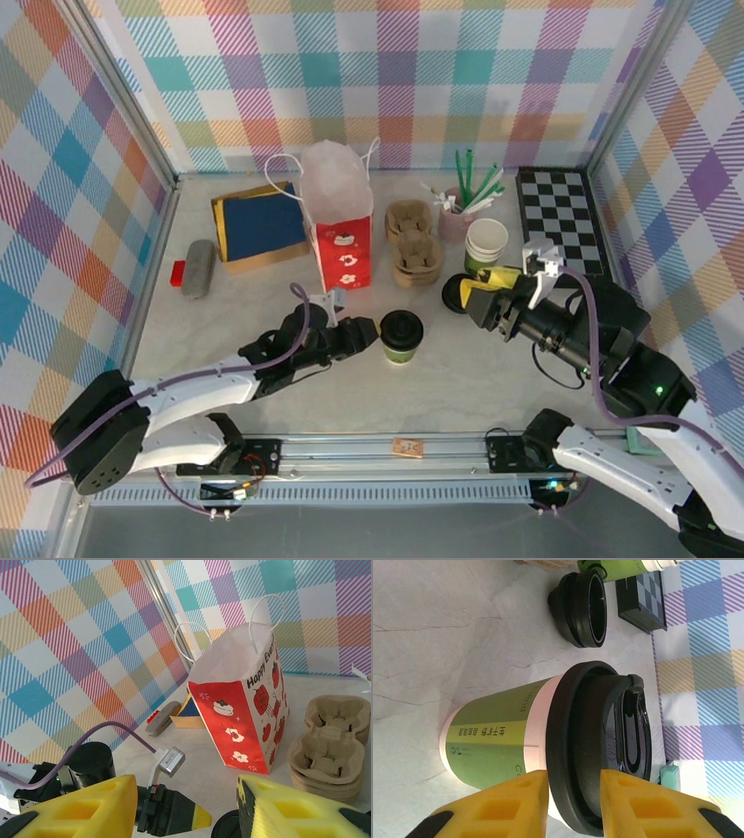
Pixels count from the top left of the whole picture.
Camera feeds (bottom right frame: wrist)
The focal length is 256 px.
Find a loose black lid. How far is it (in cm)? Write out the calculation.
Location: (583, 607)
Edges: (574, 572), (580, 648)
Apparent size = √((580 - 574)² + (648 - 572)²) = 76 px
Physical size ≈ 8.4 cm
Distance = focal length × physical size / apparent size = 256 × 8.4 / 76 = 28.3 cm
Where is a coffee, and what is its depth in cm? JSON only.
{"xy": [504, 741], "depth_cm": 12.6}
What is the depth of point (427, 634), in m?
0.178
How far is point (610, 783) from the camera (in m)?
0.078
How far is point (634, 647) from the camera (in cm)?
52.3
